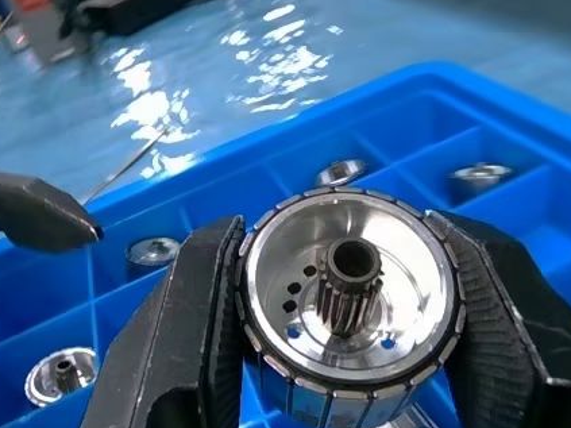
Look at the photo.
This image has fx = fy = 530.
### What is the distance between the camera and the metal roller at [346, 319]?
A: 3.1 inches
B: 6.7 inches
A

### what is distance between the metal roller at [346, 319] and the spot at [174, 358]
Answer in inches.
1.0 inches.

### Say the depth of the spot at [313, 340].
A: 3.1 inches
B: 1.6 inches
A

### The spot at [514, 370] and the spot at [421, 324]: distance?
A: 0.6 inches
B: 1.2 inches
A

### What's the range from the camera to the spot at [290, 177]?
A: 11.0 inches
B: 6.1 inches
A

### what depth is the spot at [174, 358] at
A: 2.5 inches
B: 4.2 inches
A

### What's the camera's distance to the spot at [348, 164]?
A: 3.2 inches
B: 10.8 inches
C: 5.9 inches
D: 1.7 inches
B

### Where along the depth axis is the spot at [514, 370], counting from the camera?
A: 2.6 inches
B: 1.3 inches
C: 5.0 inches
A

